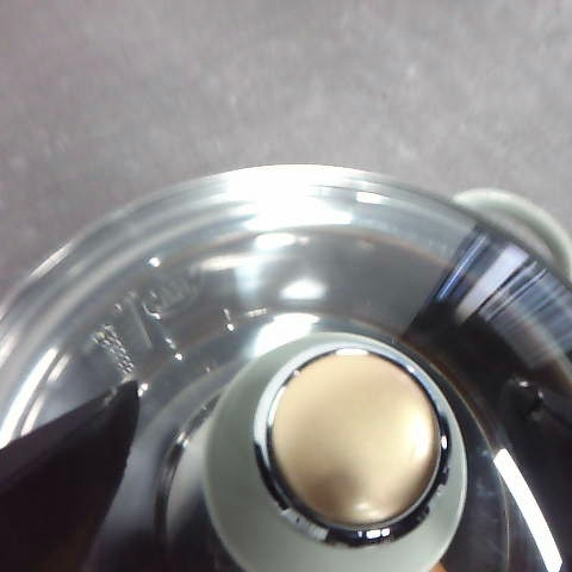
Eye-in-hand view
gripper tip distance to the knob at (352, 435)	12 mm
